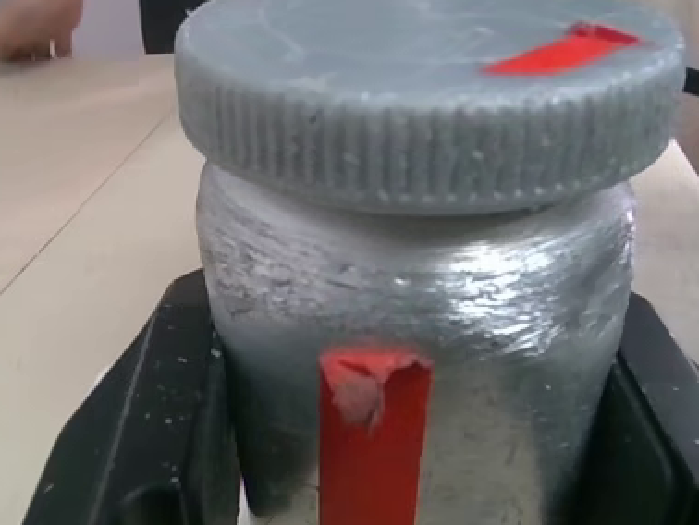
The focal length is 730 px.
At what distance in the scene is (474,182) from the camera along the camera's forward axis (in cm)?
5.4

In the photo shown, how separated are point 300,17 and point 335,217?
0.02 m

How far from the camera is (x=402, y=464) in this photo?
0.07 m

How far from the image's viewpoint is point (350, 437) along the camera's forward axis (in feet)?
0.21

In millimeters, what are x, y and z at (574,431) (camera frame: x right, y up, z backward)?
(21, -16, -71)

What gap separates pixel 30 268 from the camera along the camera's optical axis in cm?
39.1

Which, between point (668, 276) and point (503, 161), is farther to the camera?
point (668, 276)

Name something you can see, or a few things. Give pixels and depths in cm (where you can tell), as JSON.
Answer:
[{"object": "lid", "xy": [428, 89]}, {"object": "jar", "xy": [418, 300], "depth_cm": 5.9}]

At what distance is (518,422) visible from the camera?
66 mm

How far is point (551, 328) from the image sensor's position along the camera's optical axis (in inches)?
2.47

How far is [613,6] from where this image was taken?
73mm

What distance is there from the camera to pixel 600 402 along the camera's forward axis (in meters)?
0.07

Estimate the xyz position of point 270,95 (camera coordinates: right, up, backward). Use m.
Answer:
(-0.006, 0.013, -0.055)

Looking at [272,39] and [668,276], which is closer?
[272,39]

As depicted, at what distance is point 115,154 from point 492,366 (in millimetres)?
492
